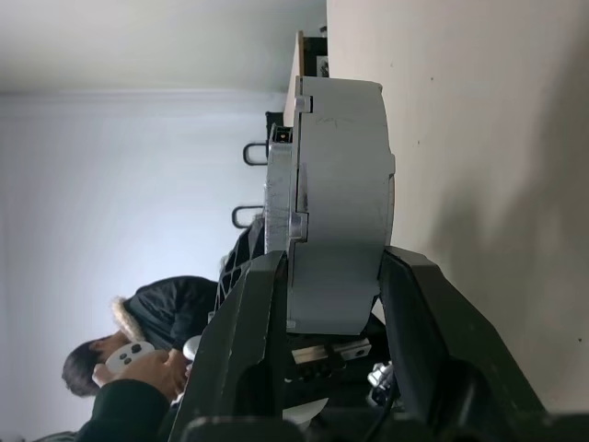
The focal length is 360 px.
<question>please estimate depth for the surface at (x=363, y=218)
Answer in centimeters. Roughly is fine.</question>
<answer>Approximately 9 cm.</answer>
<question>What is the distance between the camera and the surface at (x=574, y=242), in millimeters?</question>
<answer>Looks like 141 mm.</answer>
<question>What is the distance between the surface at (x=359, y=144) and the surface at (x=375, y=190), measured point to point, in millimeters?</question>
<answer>I get 13 mm.</answer>
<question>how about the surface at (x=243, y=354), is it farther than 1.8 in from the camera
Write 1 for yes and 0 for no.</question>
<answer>1</answer>
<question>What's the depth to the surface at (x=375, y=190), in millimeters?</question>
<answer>93 mm.</answer>
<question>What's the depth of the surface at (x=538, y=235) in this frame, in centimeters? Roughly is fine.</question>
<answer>16 cm from the camera.</answer>
